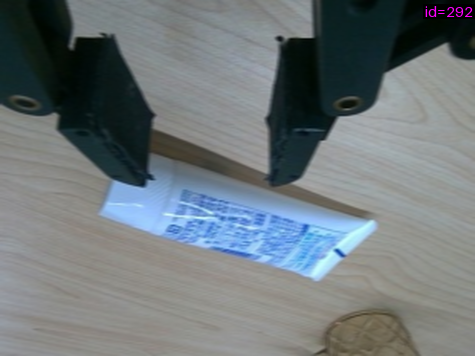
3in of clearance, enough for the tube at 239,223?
Yep.
